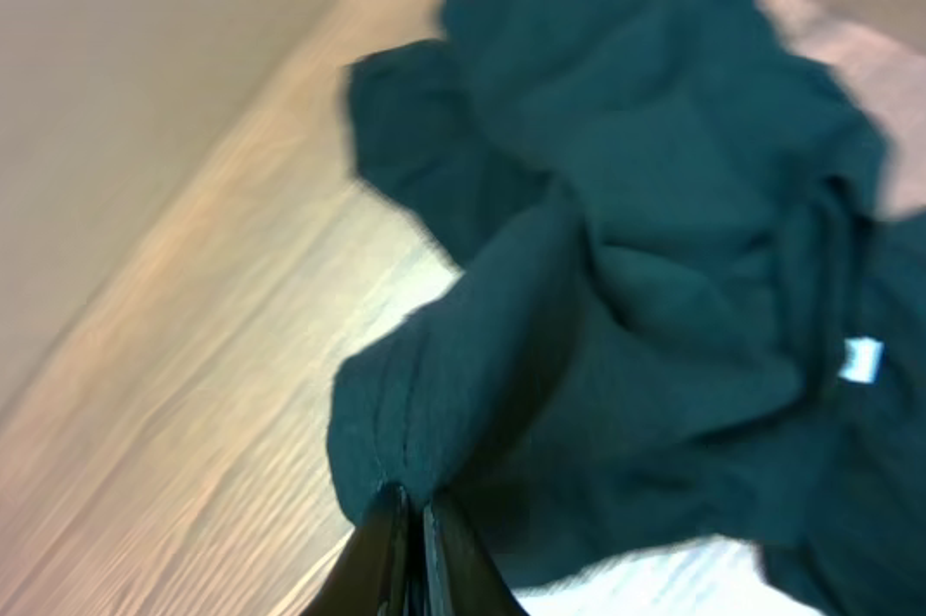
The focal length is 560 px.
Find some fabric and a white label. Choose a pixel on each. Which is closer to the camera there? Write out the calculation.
Fabric: at (632, 161), depth ≈ 37.8 cm
White label: at (862, 346), depth ≈ 32.3 cm
Depths: 32.3 < 37.8
Answer: white label
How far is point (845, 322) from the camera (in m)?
0.327
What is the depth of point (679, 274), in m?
0.349
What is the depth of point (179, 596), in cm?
51.0
